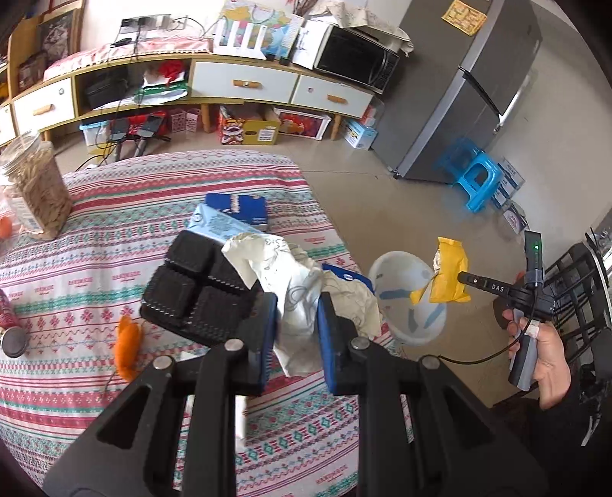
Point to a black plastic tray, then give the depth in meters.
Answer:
(195, 291), 0.207 meters

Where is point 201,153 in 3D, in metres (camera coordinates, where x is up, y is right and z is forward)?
(0.166, -0.181, 0.405)

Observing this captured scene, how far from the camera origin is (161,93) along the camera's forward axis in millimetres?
685

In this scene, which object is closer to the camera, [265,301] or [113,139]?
[265,301]

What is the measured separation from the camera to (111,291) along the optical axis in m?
0.21

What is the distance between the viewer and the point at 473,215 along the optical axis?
151.9 centimetres

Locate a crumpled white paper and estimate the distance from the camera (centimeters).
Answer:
[295, 283], 11.4 centimeters

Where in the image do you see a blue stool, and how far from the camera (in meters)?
[476,176], 1.680 meters

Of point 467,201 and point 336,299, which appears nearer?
point 336,299

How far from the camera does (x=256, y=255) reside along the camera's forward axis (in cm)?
13.4

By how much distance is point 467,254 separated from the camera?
1117mm

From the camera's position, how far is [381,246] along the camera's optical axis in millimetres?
893

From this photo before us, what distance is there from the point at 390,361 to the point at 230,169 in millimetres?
405

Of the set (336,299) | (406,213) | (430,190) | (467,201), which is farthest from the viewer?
(467,201)

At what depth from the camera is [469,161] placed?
4.768ft

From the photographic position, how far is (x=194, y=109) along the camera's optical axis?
91.7 centimetres

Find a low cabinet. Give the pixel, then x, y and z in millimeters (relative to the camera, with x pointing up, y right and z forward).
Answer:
(245, 82), at (676, -216, 829)

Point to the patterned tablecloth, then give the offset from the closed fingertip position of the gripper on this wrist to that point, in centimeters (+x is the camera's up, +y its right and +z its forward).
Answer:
(96,275), offset (-0.9, -24.8, 8.2)

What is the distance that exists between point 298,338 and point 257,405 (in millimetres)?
154

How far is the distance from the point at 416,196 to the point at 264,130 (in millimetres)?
947

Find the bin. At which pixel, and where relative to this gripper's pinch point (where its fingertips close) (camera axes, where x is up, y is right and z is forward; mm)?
(398, 268), offset (-23, 214, 326)

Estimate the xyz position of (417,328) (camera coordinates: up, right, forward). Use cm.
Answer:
(-18.7, 25.7, 42.7)

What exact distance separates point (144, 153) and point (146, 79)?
0.34 m
